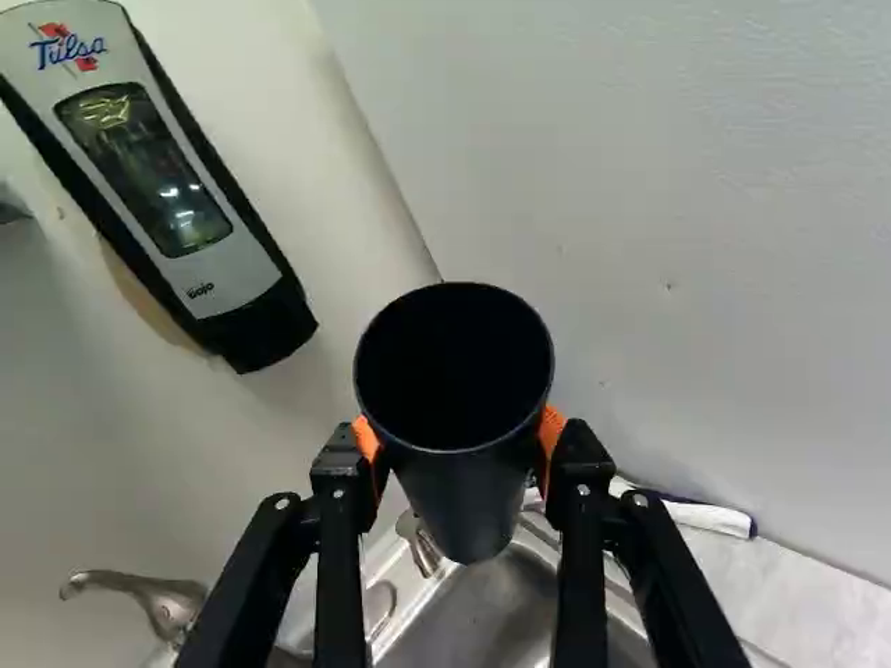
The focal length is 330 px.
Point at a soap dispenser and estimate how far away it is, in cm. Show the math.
Pixel: (169, 180)
Endpoints: (89, 220), (208, 142)
Size in the image = sqrt((208 - 89)^2 + (220 - 142)^2) = 142 px
Physical size: about 10.4 cm
Depth = focal length * physical size / size in the image = 330 * 10.4 / 142 = 24.2 cm
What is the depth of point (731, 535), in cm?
30.1
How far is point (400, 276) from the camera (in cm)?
47.3
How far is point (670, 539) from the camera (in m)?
0.10
